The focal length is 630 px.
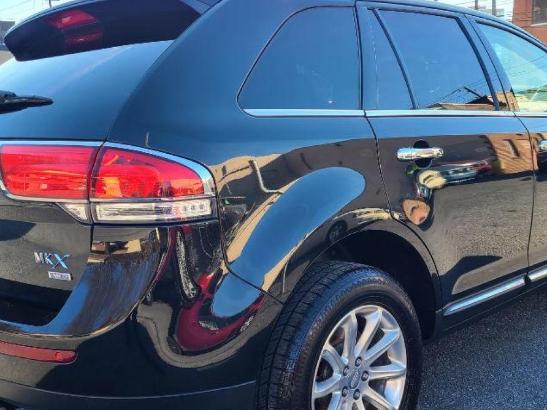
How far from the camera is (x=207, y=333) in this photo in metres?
1.81

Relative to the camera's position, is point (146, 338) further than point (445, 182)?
No

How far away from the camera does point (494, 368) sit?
3.26 metres

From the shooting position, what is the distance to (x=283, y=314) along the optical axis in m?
2.01

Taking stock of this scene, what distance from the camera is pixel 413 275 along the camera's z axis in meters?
2.63

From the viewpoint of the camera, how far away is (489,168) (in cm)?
283

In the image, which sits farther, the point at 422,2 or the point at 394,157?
the point at 422,2

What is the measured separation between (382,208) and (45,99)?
47.6 inches

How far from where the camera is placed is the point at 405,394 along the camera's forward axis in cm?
241

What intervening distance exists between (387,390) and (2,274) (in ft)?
4.71

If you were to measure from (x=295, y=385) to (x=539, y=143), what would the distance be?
198cm

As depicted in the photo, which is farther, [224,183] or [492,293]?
[492,293]

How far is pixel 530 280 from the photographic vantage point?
3.24 meters

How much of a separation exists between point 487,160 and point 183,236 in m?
1.63

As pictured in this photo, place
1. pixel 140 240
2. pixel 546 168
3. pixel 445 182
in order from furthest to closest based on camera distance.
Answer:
pixel 546 168 → pixel 445 182 → pixel 140 240

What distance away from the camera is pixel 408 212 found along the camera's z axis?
2413 millimetres

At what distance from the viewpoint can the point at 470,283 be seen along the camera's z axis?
281 centimetres

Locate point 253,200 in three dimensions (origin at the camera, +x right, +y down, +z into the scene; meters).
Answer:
(-0.06, -0.01, 1.92)

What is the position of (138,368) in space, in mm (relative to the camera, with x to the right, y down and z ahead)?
(-377, 458, 1763)

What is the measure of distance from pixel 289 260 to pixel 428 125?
991 mm

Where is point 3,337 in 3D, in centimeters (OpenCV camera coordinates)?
(-79, 39, 186)

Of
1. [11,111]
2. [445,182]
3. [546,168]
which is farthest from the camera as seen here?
[546,168]

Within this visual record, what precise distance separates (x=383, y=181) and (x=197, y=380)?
1000mm
